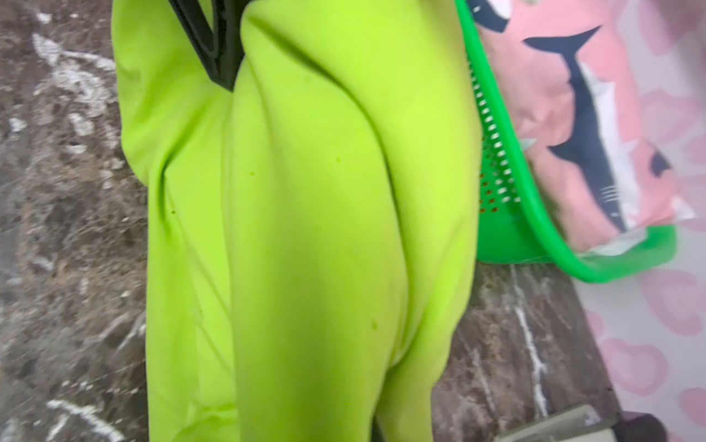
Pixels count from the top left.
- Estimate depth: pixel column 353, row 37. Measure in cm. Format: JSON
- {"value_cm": 8.4}
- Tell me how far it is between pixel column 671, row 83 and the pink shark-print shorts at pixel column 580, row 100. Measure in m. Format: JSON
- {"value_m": 0.235}
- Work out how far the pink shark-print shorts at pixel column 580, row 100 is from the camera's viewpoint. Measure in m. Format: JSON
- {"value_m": 0.289}
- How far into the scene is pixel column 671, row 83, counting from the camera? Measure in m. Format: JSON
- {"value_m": 0.437}
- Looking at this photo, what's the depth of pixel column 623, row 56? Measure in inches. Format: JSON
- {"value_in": 11.6}
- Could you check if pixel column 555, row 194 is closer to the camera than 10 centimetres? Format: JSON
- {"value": false}
